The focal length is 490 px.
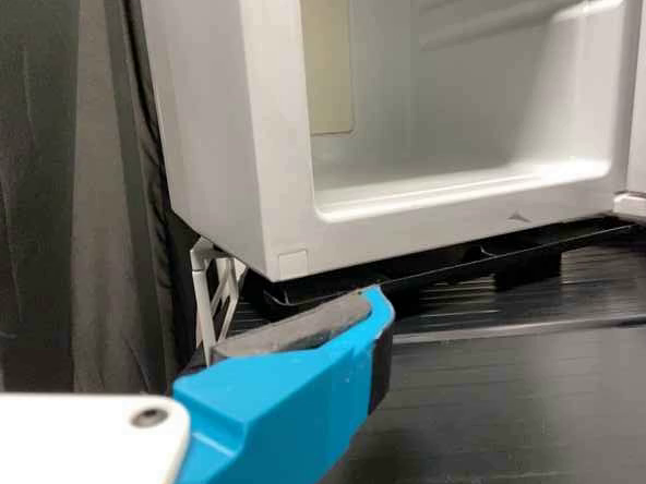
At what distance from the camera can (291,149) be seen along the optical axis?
288 millimetres

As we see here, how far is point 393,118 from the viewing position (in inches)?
25.87

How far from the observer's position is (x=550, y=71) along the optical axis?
0.463 metres

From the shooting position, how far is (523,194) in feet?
1.289

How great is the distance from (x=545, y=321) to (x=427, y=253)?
89 mm

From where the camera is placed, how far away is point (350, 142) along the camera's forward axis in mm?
648

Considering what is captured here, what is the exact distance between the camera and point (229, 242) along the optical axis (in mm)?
361

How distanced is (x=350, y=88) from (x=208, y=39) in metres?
0.339

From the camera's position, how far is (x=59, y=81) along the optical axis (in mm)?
662

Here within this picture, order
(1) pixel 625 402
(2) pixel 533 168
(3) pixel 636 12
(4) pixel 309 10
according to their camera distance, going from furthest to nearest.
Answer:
(4) pixel 309 10
(2) pixel 533 168
(3) pixel 636 12
(1) pixel 625 402

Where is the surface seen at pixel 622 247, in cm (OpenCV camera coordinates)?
(27.9, 0.6, 46.8)

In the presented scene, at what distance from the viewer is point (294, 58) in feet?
0.900

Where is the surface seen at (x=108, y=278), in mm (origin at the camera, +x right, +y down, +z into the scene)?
(-317, 54, 720)

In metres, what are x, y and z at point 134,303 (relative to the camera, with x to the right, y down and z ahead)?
(-0.284, 0.093, 0.735)

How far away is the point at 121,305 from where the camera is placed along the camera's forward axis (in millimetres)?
731

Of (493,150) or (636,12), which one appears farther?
(493,150)

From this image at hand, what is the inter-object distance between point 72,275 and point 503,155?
602 millimetres

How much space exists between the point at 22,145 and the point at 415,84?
53.9 cm

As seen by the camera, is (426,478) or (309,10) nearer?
(426,478)

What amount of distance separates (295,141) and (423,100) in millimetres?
404

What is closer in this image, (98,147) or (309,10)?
(309,10)

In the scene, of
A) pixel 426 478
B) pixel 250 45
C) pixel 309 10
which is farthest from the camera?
pixel 309 10

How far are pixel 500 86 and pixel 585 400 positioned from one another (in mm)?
384
